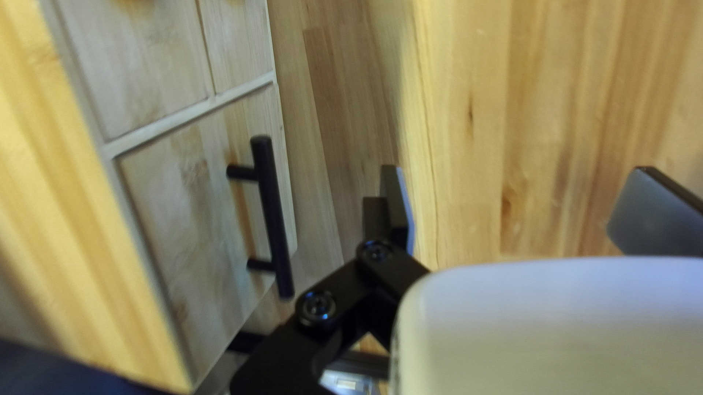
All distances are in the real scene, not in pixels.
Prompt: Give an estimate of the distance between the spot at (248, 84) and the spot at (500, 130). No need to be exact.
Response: about 7 inches

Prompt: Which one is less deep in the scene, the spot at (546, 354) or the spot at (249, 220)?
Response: the spot at (546, 354)

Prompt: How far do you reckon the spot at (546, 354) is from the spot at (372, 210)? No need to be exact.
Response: about 3 inches

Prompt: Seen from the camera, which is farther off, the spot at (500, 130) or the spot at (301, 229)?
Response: the spot at (301, 229)

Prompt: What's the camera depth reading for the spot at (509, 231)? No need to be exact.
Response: about 12 inches

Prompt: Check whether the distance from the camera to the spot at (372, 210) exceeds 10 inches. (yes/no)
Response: no

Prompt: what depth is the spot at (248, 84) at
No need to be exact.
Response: about 10 inches

